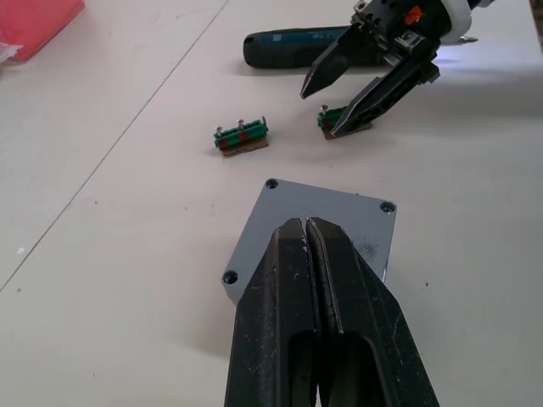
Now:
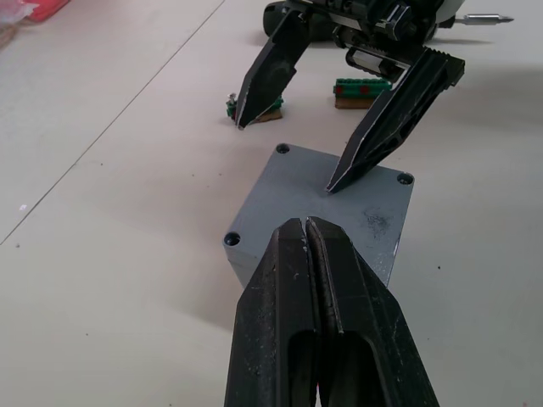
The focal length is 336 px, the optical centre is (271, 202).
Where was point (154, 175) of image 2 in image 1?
[149, 211]
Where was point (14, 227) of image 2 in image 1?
[13, 272]
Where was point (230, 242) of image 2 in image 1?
[228, 281]
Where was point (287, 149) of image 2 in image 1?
[276, 183]
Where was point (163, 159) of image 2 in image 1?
[156, 195]
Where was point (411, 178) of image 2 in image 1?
[394, 206]
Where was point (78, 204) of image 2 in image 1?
[75, 245]
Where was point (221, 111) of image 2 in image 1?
[209, 143]
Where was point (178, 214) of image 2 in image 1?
[175, 250]
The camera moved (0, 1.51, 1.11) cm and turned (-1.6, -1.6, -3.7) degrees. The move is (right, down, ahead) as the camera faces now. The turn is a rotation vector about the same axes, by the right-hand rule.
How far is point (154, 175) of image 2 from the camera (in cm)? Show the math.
In image 1: (149, 211)
Lens distortion: small
Without the rotation = (149, 211) rotated by (1.6, 1.6, 3.7) degrees = (159, 194)
Parallax in y = 194 - 175 = 19 px
Pixels from centre = 194 - 202 = -8 px
Depth = (focal length · move down - pixels from centre · move ahead) / parallax = (336 · 1.51 - (-8) · 1.11) / 19 = (507.36 - (-8.88)) / 19 = 516.24 / 19 = 27.2 cm
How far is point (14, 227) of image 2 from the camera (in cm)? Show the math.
In image 1: (13, 272)
Lens distortion: small
Without the rotation = (13, 272) rotated by (1.6, 1.6, 3.7) degrees = (25, 245)
Parallax in y = 245 - 227 = 18 px
Pixels from centre = 245 - 202 = 43 px
Depth = (focal length · move down - pixels from centre · move ahead) / parallax = (336 · 1.51 - 43 · 1.11) / 18 = (507.36 - 47.73) / 18 = 459.63 / 18 = 25.5 cm
